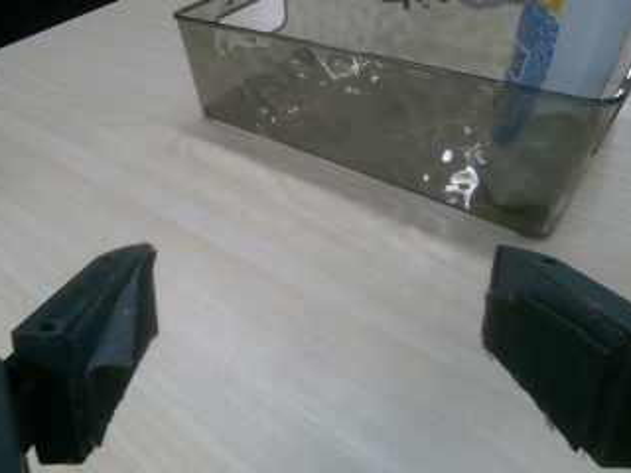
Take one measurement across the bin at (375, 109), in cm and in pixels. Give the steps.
Actual size: about 24.4 cm
Edges: (213, 119), (614, 119)
Size in the image = 614 - 213 = 401 px
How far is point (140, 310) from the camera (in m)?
0.088
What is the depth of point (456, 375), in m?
0.172
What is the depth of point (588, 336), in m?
0.069
